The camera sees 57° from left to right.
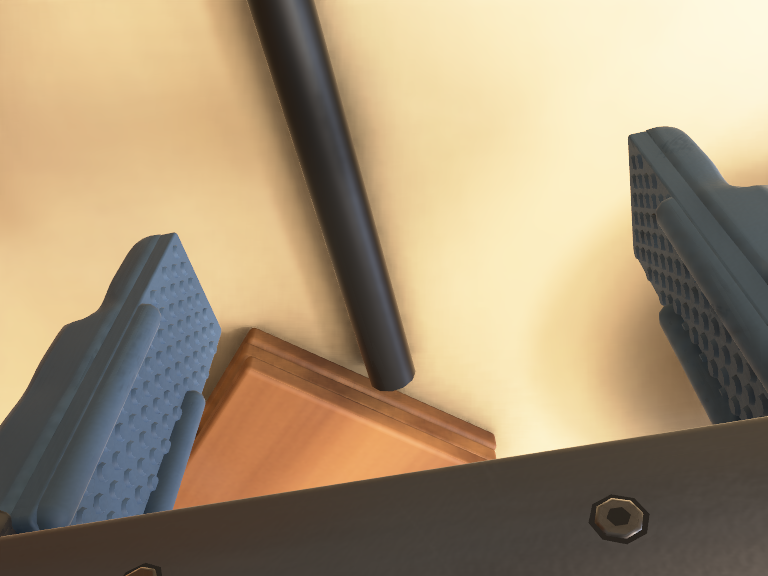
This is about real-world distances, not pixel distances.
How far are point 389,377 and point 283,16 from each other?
0.115 meters

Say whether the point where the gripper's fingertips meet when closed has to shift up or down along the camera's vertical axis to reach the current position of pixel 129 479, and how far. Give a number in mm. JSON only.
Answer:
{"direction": "down", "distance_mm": 41}

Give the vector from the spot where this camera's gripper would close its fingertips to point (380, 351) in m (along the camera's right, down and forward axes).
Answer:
(-0.006, 0.030, 0.070)

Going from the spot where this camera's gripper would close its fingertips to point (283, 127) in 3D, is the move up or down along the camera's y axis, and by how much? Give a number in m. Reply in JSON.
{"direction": "up", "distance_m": 0.035}

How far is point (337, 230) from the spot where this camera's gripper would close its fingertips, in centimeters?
5.0

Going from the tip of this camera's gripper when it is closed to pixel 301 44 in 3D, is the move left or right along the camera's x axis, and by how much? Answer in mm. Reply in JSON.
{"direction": "left", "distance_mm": 25}

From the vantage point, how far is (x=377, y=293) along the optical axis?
0.212 m

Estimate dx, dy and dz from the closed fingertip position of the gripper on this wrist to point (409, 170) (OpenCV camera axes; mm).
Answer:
(3, -24, 52)

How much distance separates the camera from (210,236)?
21.8cm

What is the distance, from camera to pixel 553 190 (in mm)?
209

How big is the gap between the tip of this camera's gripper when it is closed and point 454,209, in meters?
0.063

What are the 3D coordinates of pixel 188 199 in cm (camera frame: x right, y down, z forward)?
(-5.8, -2.6, 21.1)

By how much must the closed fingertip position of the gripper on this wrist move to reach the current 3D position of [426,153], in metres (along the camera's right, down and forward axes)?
(0.007, -0.028, 0.049)

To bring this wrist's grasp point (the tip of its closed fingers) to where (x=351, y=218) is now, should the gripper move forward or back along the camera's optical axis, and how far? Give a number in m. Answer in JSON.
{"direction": "forward", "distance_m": 0.044}

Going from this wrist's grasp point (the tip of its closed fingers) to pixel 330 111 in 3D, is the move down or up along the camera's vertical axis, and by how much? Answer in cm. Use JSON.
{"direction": "up", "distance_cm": 3.5}

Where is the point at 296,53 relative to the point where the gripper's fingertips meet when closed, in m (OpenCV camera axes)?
(-0.026, -0.047, 0.018)

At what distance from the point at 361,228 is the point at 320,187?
0.017m

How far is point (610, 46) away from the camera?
185mm

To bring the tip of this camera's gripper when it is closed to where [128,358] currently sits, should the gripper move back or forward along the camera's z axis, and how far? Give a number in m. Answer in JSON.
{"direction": "back", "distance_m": 0.036}
